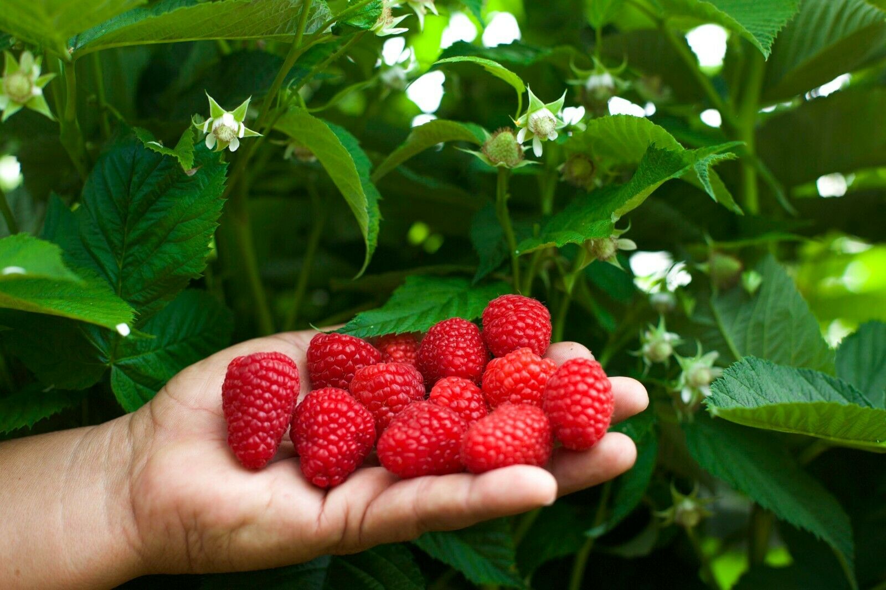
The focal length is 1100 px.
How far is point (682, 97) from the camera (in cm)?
41.4
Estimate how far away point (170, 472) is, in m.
0.28
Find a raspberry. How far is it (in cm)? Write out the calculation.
Pixel: (259, 405)
Edge pixels: (248, 467), (267, 352)
Apparent size = √((267 - 248)² + (467 - 352)²) = 117 px
Actual size ≈ 3.1 cm
Distance = focal length × actual size / apparent size = 1100 × 3.1 / 117 = 29.1 cm
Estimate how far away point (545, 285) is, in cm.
36.8
